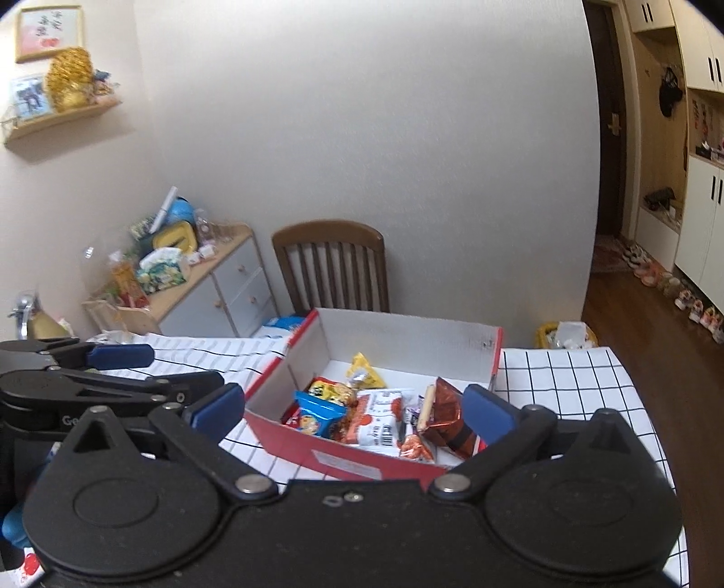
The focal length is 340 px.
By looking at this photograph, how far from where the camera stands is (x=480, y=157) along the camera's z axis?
0.947 meters

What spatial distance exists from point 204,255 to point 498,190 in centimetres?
102.3

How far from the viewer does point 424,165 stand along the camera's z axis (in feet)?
3.298

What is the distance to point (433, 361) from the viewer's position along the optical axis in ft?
1.597

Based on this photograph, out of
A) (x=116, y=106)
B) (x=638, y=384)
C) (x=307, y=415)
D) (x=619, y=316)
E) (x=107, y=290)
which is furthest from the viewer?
(x=619, y=316)

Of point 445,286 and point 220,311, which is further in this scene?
point 445,286

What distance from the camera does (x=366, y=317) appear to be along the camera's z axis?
0.496m

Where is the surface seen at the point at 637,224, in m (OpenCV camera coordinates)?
(2.391, -0.709, 2.035)

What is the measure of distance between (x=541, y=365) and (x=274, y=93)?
1099 mm

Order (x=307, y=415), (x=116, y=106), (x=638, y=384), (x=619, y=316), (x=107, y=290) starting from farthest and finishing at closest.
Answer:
(x=619, y=316), (x=638, y=384), (x=116, y=106), (x=107, y=290), (x=307, y=415)

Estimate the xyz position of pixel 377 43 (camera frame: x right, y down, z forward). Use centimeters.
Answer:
(6.8, -81.6, 80.1)

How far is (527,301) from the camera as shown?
3.909ft

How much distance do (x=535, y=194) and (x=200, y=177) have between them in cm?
123.9

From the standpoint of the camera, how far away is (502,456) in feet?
0.210

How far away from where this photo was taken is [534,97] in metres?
0.787

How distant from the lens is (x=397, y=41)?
786 mm

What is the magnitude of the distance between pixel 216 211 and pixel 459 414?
1215 mm

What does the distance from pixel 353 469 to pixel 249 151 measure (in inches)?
43.69

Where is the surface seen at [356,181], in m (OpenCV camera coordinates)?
(0.006, -0.427, 1.081)

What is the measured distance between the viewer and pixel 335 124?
3.214 ft

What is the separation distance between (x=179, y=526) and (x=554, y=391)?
0.513 m

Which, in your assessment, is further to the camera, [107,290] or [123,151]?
[123,151]
